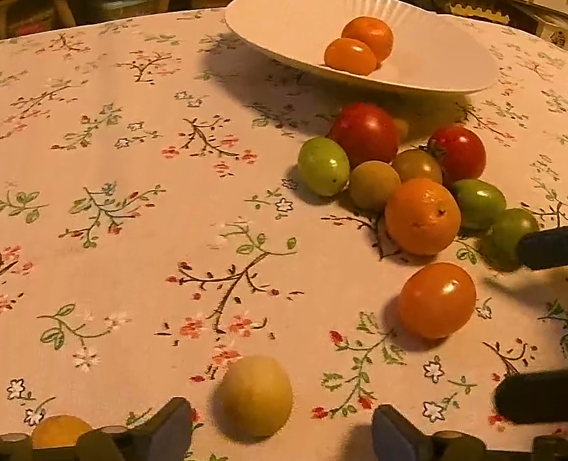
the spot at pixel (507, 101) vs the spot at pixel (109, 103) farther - the spot at pixel (507, 101)
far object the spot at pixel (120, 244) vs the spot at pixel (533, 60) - the spot at pixel (533, 60)
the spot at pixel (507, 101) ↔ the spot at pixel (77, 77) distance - 35.1cm
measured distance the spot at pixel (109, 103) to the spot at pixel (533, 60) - 45.0cm
